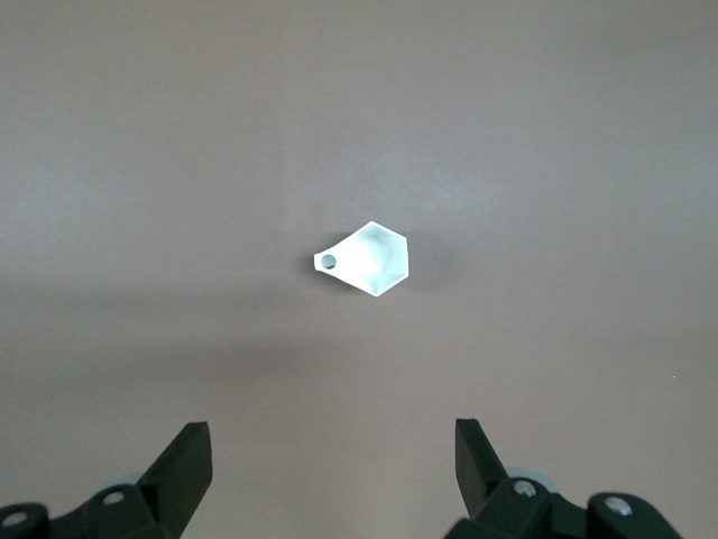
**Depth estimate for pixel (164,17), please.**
0.552 metres

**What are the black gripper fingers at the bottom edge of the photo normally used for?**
They are normally used for grasping and holding objects.

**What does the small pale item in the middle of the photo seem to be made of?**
White plastic, by the look of it

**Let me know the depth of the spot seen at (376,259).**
0.582 metres

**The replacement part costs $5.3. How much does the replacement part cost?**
The replacement part costs $5.3.

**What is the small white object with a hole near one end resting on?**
It is resting on a plain grey surface.

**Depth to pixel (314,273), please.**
0.595 metres

